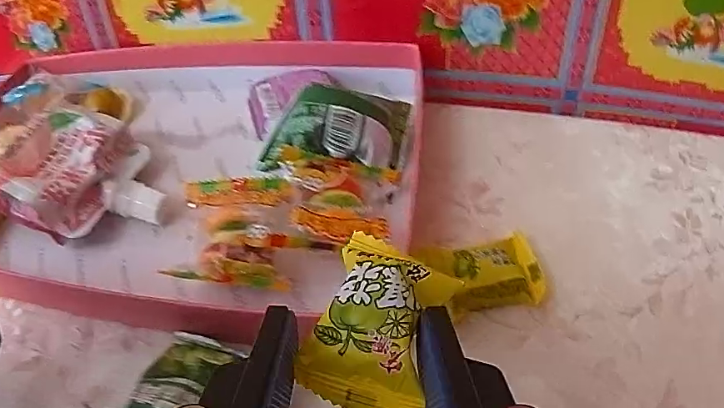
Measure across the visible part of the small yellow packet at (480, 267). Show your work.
Real size ≈ 2.4 cm
Edge pixels: (477, 245), (487, 307)
Size in pixels = √((487 − 477)² + (307 − 245)²) = 63 px
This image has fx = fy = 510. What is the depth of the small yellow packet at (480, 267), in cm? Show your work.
Distance from the camera = focal length × real size ÷ size in pixels = 510 × 2.4 ÷ 63 = 19.4 cm
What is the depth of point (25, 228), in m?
0.230
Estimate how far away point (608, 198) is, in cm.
22.7
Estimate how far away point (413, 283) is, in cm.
12.1
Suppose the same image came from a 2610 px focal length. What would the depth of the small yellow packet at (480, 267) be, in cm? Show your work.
Distance from the camera = focal length × real size ÷ size in pixels = 2610 × 2.4 ÷ 63 = 99.4 cm
